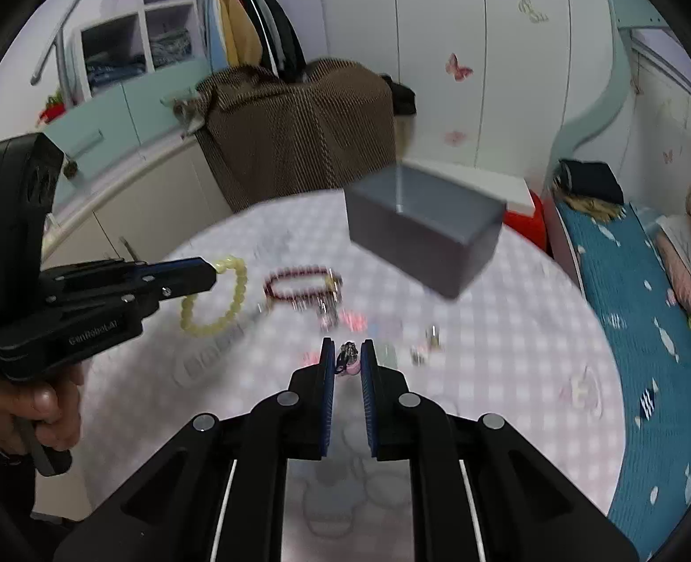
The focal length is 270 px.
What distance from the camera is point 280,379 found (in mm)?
201

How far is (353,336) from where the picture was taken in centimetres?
22.4

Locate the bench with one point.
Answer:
(501, 345)

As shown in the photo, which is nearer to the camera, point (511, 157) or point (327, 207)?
point (327, 207)

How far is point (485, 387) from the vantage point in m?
0.18

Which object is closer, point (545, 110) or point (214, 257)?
point (214, 257)

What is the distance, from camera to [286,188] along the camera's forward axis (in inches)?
29.23

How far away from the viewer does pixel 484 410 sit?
0.536 ft

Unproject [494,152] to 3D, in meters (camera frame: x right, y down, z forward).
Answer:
(0.713, -0.614, 1.064)

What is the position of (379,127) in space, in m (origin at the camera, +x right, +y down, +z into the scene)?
(0.116, -0.514, 0.815)

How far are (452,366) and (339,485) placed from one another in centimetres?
12.0

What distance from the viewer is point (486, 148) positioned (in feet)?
3.52

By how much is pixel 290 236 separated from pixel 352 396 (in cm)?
21.5

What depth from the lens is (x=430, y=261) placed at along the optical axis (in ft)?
0.75

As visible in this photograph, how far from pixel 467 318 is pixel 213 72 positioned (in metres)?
1.10

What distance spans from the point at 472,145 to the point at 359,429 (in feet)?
4.38

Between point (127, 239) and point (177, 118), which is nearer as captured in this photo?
point (127, 239)

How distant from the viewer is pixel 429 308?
0.23 m

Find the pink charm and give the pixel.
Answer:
[348, 362]
